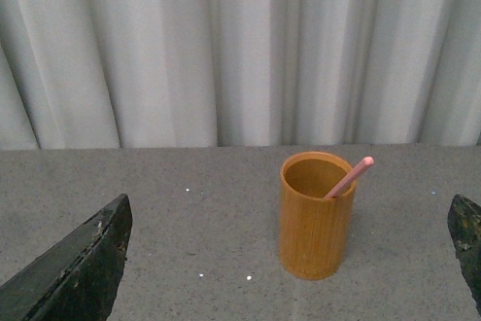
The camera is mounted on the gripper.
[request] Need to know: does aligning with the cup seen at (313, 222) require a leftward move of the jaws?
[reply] no
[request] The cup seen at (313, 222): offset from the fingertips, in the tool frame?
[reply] 5.7 cm right, 22.3 cm down and 21.6 cm forward
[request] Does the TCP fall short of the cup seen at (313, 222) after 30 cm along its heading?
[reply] no
